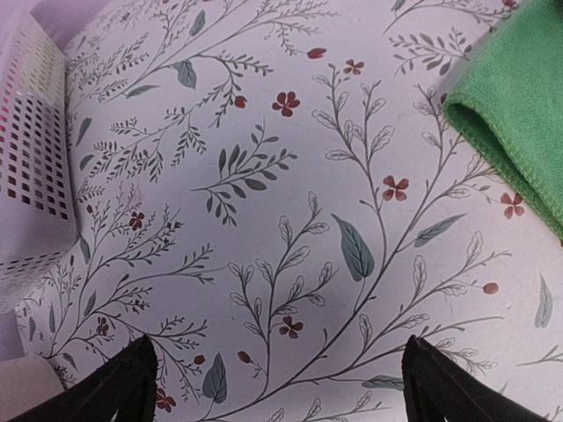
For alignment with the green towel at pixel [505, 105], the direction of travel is right.
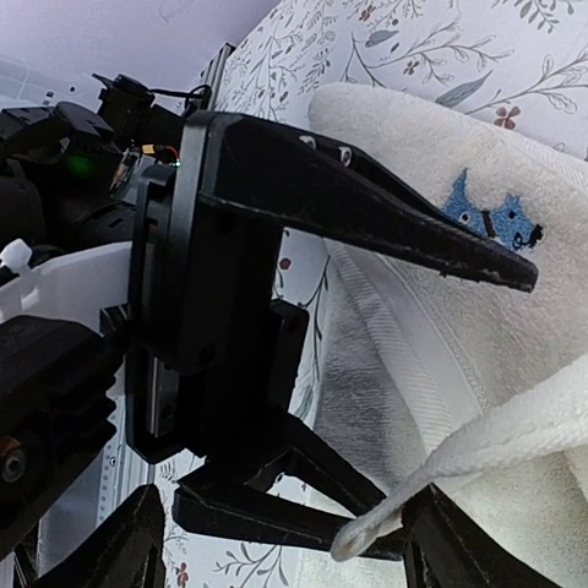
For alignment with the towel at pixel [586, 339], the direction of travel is right.
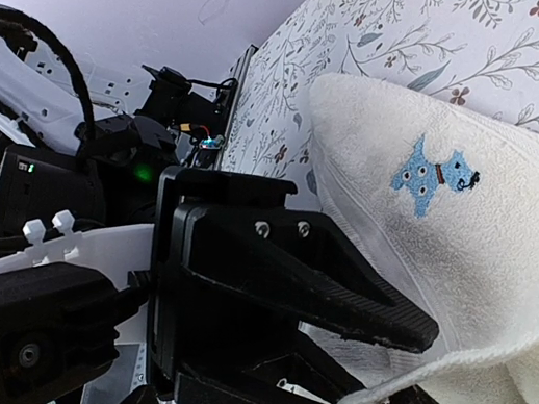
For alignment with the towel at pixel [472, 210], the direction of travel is right.
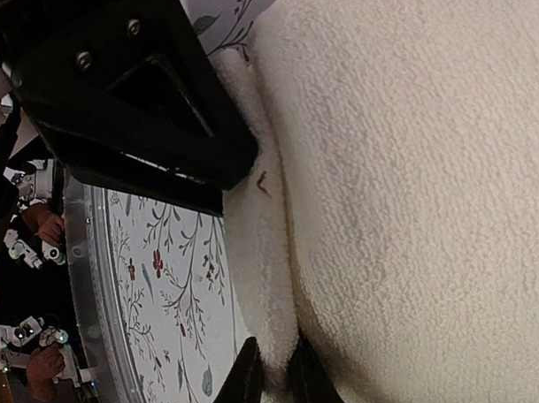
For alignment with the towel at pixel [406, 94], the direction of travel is right.
